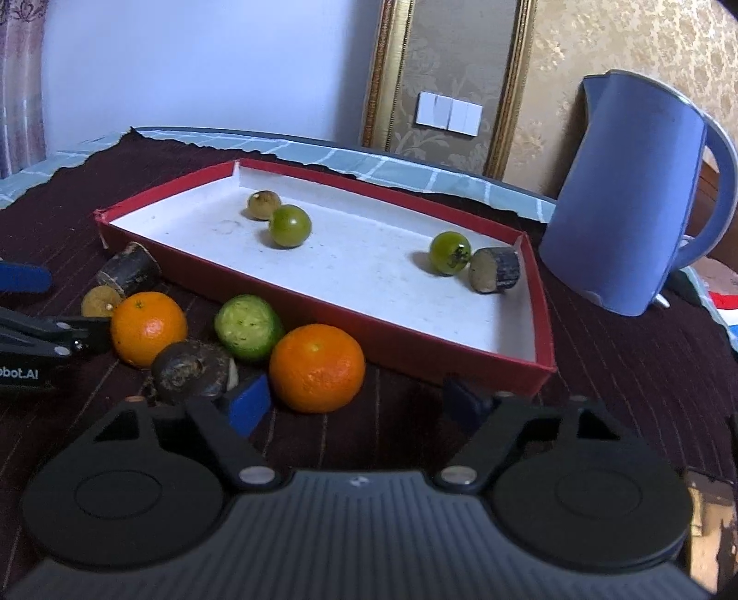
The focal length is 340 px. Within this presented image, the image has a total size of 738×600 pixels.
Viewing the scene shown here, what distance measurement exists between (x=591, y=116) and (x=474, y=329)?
26.6 centimetres

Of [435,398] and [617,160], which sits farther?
[617,160]

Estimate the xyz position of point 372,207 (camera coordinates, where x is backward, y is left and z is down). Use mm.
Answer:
(-330, -13, -84)

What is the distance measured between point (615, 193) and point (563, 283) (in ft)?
0.344

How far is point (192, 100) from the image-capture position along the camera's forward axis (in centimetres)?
84.4

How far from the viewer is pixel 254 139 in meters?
0.608

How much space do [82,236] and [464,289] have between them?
1.147 ft

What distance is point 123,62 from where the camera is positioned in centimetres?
73.1

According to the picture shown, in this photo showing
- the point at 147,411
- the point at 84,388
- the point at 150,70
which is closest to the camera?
the point at 147,411

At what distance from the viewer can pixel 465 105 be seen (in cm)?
77.8

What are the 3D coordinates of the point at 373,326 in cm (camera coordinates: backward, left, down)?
(-16.0, -0.7, 1.6)

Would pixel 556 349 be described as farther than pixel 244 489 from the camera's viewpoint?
Yes

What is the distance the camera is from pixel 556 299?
0.268 m

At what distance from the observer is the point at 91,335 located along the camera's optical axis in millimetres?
142

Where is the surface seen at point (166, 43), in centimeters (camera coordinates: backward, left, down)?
(-72.5, 59.6, -77.2)

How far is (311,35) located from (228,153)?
1.858 ft

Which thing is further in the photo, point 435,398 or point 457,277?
point 457,277

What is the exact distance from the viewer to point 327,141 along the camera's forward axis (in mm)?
631

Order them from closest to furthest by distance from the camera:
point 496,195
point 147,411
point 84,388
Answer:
point 147,411 → point 84,388 → point 496,195

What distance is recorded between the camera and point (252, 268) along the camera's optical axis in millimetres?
239

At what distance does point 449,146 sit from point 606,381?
0.810m

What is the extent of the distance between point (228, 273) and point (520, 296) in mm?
204

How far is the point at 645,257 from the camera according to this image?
0.239 metres
